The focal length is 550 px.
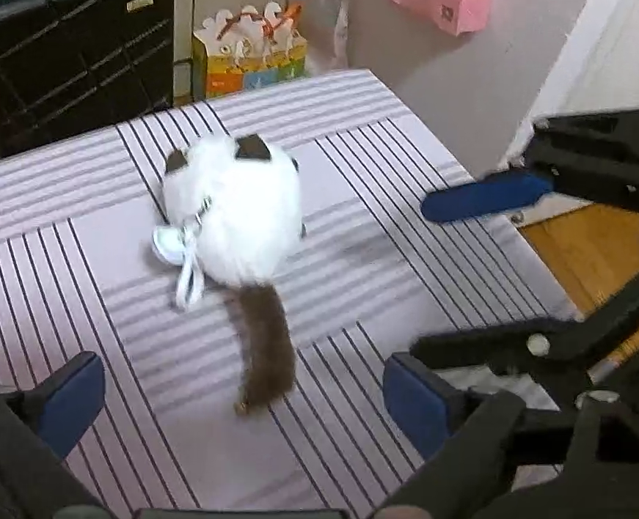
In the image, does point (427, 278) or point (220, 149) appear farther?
point (427, 278)

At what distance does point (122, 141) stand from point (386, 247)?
19.2cm

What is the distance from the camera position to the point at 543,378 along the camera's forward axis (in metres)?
0.167

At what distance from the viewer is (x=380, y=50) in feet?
3.750

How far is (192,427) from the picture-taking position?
0.857 ft

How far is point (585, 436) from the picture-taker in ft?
0.279

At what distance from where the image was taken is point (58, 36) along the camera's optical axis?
0.704 meters

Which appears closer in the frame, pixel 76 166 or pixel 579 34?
pixel 76 166

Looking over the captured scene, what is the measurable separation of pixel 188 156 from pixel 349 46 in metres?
1.052

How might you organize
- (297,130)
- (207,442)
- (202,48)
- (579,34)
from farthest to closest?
(202,48), (579,34), (297,130), (207,442)

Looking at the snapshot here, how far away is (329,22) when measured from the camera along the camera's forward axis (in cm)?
115.6

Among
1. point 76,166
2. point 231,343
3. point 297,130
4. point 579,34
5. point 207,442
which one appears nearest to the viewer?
point 207,442

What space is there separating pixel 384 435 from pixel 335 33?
3.514ft

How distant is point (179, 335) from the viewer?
28.7 cm

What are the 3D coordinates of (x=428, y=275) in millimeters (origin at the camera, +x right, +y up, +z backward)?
(70, -10, -346)

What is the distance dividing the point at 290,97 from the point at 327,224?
126mm

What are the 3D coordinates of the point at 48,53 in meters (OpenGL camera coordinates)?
(-0.404, 0.314, -0.714)

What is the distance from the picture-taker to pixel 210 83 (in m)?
1.161

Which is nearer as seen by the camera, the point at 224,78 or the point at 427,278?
the point at 427,278

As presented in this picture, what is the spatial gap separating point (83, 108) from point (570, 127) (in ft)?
2.701

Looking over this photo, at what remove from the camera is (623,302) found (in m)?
0.162

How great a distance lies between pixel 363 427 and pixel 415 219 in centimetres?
15.2

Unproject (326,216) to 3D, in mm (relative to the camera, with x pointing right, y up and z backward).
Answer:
(4, 28, -355)
